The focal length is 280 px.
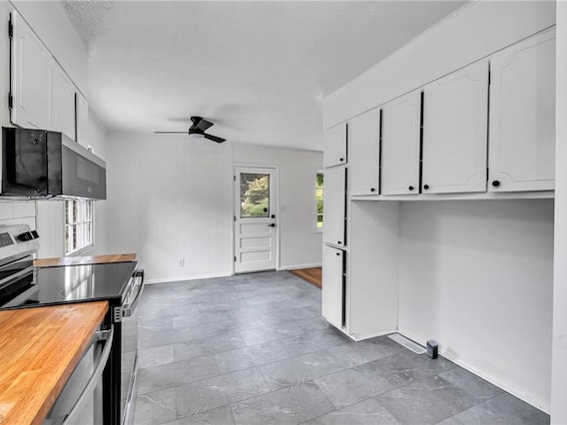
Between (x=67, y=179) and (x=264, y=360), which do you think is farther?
(x=264, y=360)

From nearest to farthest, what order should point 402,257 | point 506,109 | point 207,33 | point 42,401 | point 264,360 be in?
point 42,401, point 506,109, point 207,33, point 264,360, point 402,257

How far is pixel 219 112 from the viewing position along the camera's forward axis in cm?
339

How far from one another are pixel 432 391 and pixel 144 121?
4130 millimetres

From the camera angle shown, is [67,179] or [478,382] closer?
[67,179]

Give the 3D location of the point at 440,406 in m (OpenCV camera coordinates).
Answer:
(0.99, 1.22, 1.81)

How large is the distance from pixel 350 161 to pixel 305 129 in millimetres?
1731

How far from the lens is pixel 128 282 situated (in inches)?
59.1

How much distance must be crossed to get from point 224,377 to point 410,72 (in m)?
2.59

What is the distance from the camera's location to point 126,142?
4.34m

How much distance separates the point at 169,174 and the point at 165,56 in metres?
2.70

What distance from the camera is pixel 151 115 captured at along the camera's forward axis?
11.4ft

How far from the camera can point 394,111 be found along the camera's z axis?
2.16 metres

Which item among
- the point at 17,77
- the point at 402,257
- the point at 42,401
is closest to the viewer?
the point at 42,401

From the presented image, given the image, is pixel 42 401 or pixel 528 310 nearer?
pixel 42 401

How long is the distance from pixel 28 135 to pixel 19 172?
14cm

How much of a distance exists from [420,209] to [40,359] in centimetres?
267

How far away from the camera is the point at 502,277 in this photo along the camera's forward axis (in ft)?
6.58

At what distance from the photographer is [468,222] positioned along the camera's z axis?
221 centimetres

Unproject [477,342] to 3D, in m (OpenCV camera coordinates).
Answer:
(1.46, 0.98, 2.16)

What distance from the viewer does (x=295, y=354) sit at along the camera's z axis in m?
2.42

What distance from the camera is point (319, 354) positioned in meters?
2.42

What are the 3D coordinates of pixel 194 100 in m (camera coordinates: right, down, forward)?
(-0.95, -1.19, 3.00)
